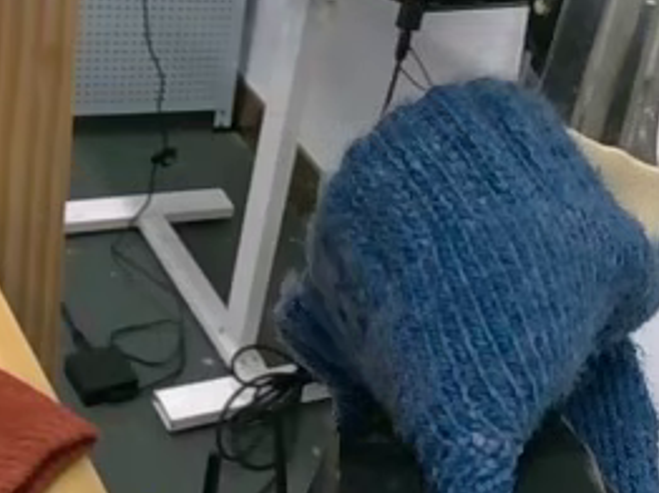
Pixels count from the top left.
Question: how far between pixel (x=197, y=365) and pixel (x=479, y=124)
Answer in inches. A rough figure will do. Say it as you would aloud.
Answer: Fifty inches

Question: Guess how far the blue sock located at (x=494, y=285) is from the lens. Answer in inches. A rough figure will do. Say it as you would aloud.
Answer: Three inches

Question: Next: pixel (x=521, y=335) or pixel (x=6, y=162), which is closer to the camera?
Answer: Pixel (x=521, y=335)

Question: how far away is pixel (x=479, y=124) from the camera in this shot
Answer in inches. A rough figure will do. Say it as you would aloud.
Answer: Three inches

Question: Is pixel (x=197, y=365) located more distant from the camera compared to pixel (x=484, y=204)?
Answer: Yes

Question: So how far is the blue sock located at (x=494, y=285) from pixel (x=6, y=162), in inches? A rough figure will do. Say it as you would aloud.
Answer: Sixteen inches

